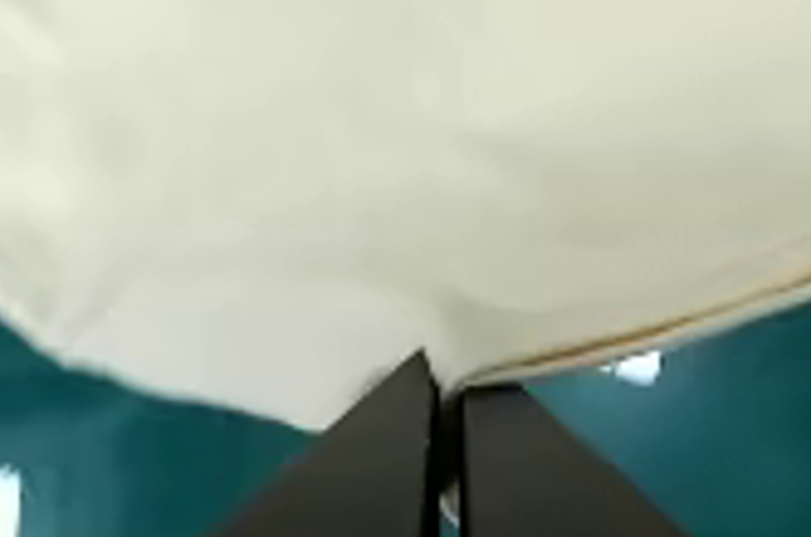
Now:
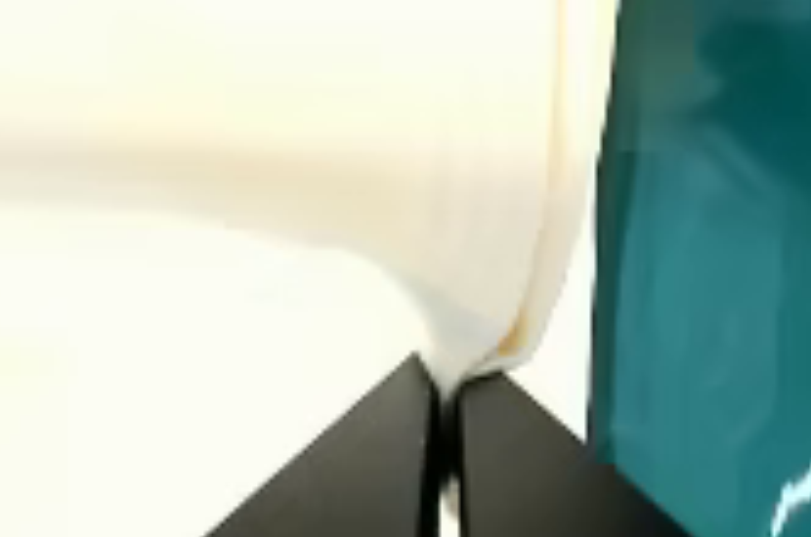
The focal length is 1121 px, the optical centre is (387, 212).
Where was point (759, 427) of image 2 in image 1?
out of view
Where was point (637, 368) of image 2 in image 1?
out of view
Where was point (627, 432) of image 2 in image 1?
out of view
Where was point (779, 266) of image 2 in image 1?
out of view
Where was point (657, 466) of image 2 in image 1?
out of view
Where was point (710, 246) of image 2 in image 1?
out of view
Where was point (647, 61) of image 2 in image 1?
out of view
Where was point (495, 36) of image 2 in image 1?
out of view
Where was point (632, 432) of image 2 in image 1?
out of view
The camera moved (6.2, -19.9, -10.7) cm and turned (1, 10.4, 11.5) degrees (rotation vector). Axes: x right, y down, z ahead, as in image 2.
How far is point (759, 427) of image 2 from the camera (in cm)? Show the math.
In image 1: out of view, so can't triangulate
Depth by eye ≈ 20.8 cm
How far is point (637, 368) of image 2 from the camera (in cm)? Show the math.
In image 1: out of view, so can't triangulate
Depth by eye ≈ 21.2 cm
